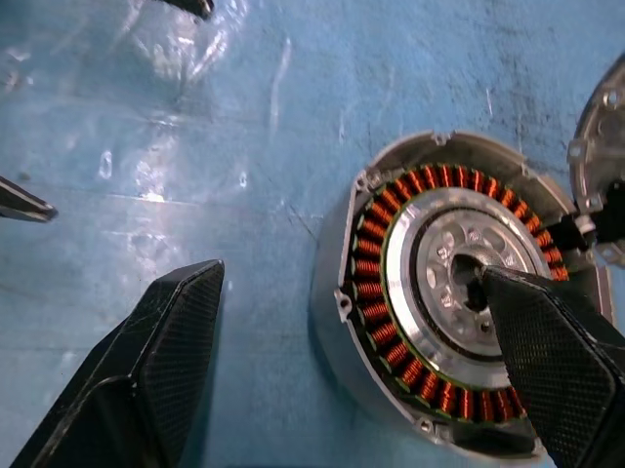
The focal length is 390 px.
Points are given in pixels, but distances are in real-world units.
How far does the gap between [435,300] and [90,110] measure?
0.12 meters

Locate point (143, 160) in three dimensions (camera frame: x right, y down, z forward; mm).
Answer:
(-52, -24, 122)

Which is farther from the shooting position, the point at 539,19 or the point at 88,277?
the point at 539,19

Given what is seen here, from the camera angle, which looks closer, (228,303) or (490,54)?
(228,303)

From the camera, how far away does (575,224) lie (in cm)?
12.4

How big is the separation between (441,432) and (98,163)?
12.3cm

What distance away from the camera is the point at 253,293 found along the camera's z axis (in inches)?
4.61

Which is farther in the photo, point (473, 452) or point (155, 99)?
point (155, 99)

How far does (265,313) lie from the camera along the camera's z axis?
0.12 meters

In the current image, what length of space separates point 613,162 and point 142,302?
13.5 centimetres

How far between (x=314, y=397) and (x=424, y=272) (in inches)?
1.91

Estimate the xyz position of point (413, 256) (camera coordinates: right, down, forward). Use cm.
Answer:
(3.0, 0.6, 11.0)

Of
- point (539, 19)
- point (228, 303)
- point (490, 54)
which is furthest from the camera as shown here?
point (539, 19)

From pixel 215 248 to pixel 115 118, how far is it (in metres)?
0.05

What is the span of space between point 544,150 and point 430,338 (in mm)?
141

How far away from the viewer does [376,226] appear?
112mm

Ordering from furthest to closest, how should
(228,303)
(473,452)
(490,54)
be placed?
(490,54)
(228,303)
(473,452)

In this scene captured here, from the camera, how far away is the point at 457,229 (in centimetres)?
11.8

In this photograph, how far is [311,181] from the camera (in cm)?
13.8

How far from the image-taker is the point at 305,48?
0.16m

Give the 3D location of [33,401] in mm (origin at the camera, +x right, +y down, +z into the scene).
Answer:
(-67, 40, 93)

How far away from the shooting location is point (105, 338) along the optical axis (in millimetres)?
66

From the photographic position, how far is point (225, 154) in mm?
131
